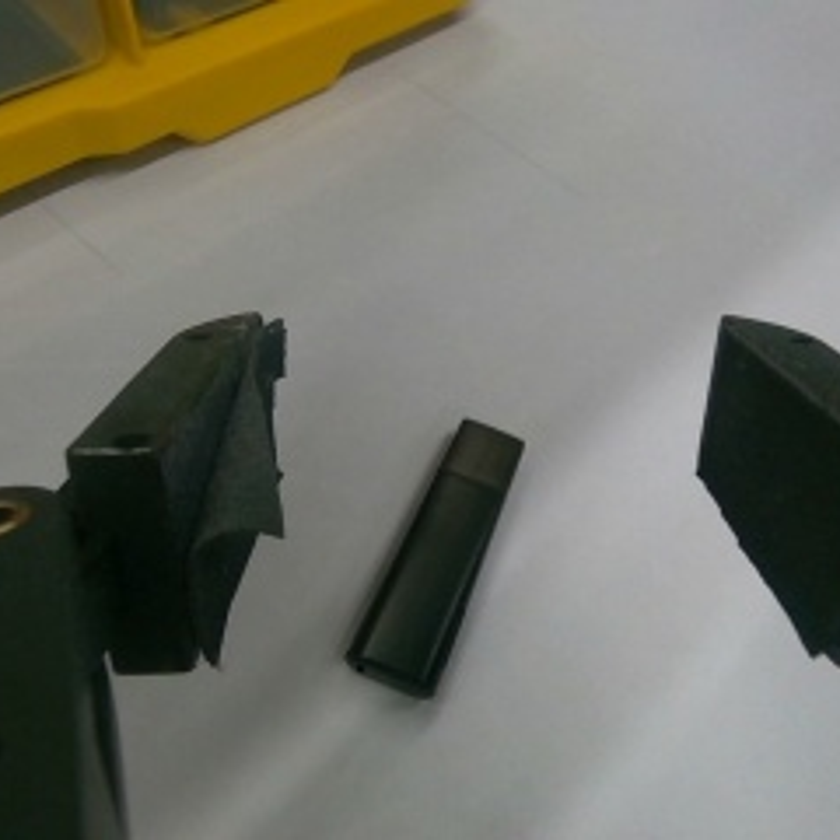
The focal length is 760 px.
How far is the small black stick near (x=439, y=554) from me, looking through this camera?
approx. 15.2cm
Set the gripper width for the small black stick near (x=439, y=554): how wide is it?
approx. 1.6cm
